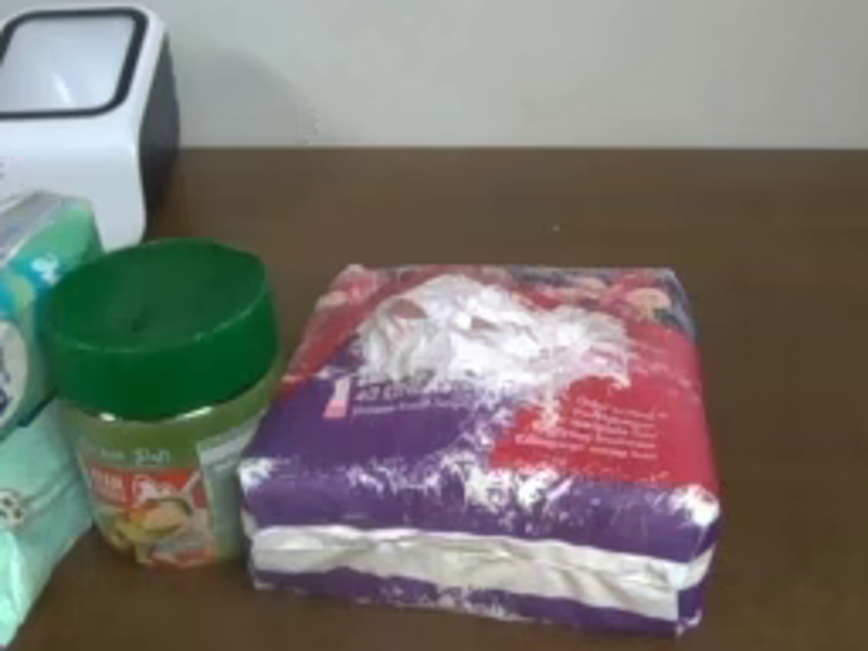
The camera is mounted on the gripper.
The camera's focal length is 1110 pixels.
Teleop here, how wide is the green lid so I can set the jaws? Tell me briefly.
Around 62 mm, I'd say.

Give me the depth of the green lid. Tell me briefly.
It's 309 mm away.

